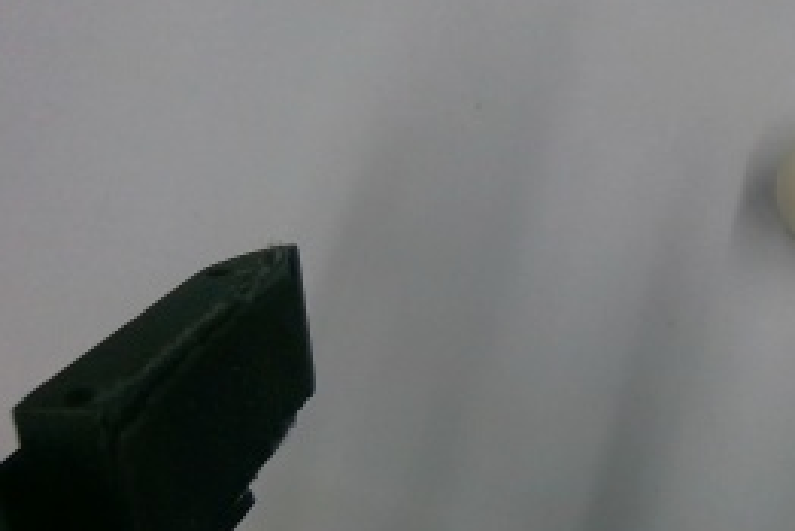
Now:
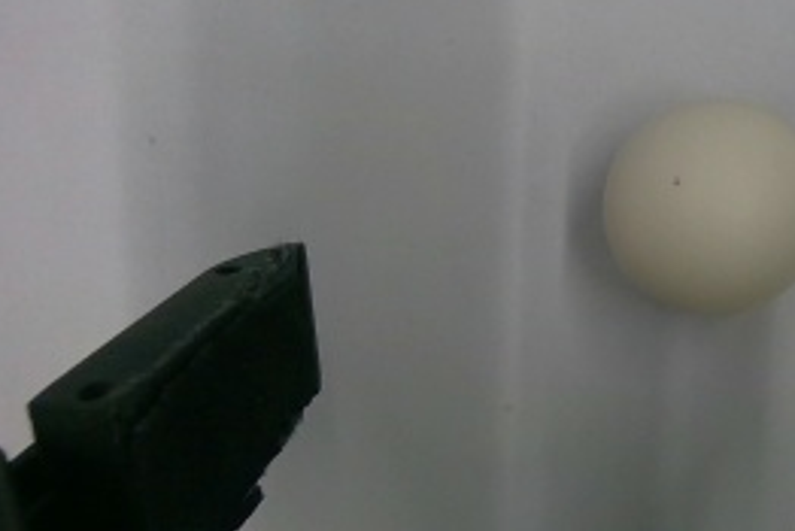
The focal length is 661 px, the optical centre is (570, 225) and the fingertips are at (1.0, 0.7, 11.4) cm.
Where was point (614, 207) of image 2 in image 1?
[783, 187]
